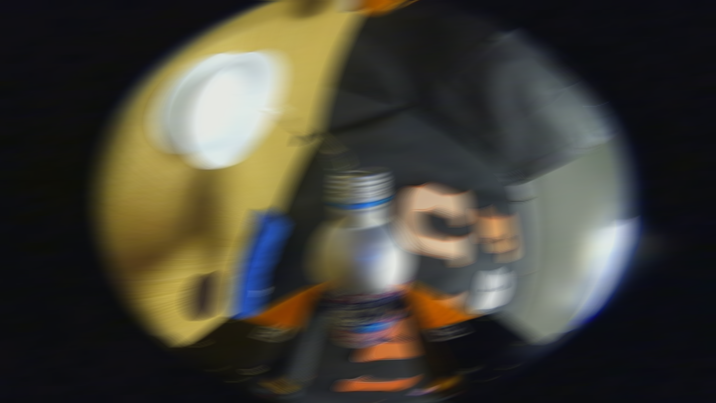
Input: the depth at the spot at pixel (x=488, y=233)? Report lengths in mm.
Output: 628
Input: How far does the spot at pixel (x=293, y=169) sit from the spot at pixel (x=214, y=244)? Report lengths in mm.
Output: 374
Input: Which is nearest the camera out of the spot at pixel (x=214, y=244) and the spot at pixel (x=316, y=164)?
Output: spot at pixel (x=214, y=244)
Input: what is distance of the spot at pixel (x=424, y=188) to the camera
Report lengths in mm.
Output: 593
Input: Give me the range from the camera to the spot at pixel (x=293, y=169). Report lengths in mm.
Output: 483
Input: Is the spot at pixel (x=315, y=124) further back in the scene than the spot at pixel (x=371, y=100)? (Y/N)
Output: N
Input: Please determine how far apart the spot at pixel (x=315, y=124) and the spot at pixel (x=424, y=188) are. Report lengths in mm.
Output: 459
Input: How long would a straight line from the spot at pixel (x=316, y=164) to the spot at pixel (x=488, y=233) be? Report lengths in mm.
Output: 753
